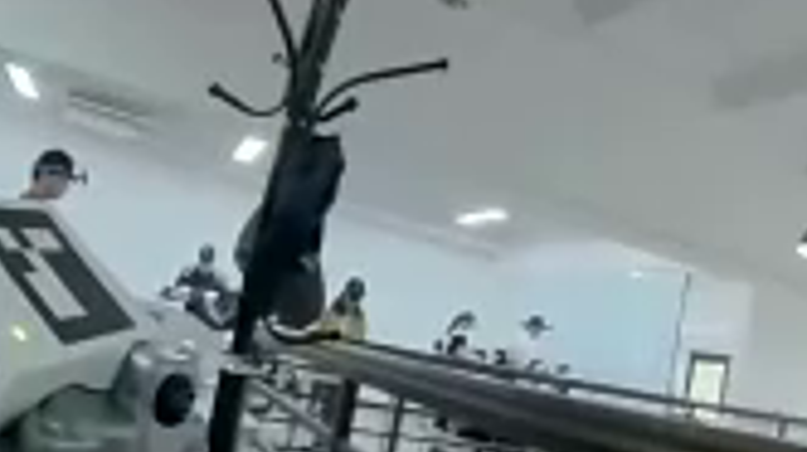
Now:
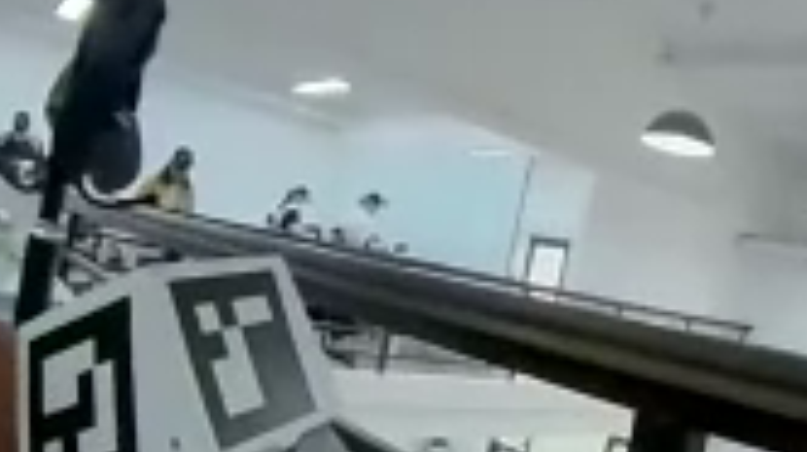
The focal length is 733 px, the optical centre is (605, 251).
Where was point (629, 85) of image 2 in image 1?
[783, 197]
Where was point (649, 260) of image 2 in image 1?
out of view
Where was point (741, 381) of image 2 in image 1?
out of view
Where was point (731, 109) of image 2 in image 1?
out of view
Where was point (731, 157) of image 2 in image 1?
out of view
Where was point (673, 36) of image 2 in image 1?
out of view
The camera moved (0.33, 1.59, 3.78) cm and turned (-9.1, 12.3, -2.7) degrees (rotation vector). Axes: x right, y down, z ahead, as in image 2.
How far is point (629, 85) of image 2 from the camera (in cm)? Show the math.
Same point in image 1: (783, 197)
Lens distortion: small
Without the rotation = (783, 197) rotated by (9.1, -12.3, 2.7) degrees = (629, 85)
Disparity in x = 629 − 629 = 0 px, too small to triangulate
Depth ≈ 752.9 cm
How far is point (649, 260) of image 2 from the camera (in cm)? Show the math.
Same point in image 1: out of view, so can't triangulate
Depth ≈ 784.9 cm
